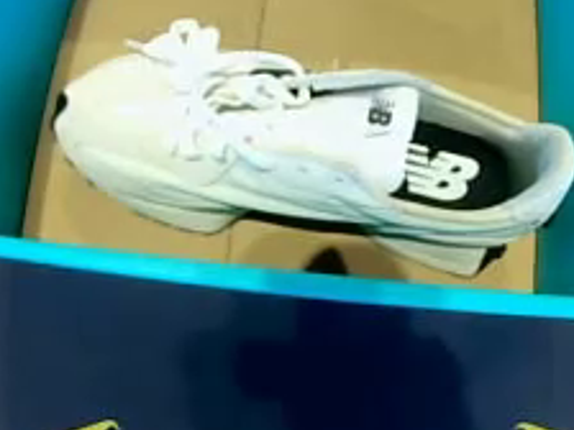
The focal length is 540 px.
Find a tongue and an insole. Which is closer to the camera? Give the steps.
Tongue: at (360, 131), depth: about 24.2 cm
Insole: at (454, 170), depth: about 31.0 cm
Depths: 24.2 < 31.0
Closer to the camera: tongue
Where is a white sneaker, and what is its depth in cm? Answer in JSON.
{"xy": [198, 134], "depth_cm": 25.9}
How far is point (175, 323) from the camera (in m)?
0.336
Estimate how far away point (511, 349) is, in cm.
35.5
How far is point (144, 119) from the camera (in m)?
0.271
